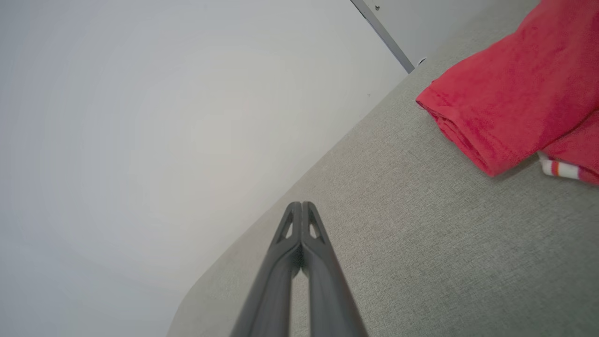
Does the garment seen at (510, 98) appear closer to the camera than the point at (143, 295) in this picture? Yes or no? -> yes
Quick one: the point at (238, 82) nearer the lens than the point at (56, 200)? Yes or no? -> yes
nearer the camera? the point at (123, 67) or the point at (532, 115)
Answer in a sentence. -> The point at (532, 115) is closest.
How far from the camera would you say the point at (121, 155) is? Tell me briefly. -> About 66.8 centimeters.
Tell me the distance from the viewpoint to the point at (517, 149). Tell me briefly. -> Approximately 16.1 centimeters.
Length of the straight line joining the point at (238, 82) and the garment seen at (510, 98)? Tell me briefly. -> Roughly 54.5 centimeters.
